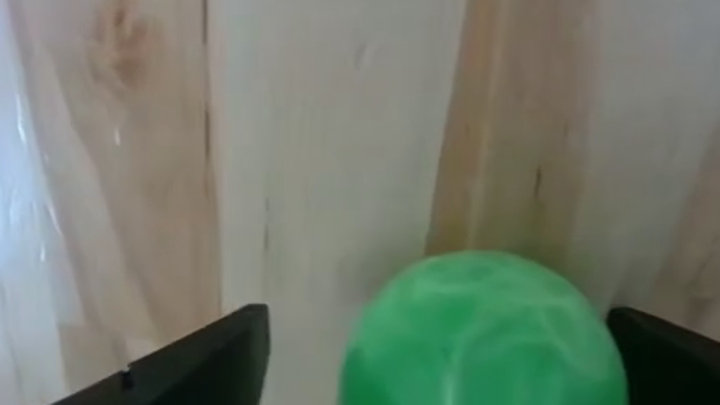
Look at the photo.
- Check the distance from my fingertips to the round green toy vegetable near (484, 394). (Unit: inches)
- It measures 1.0 inches.
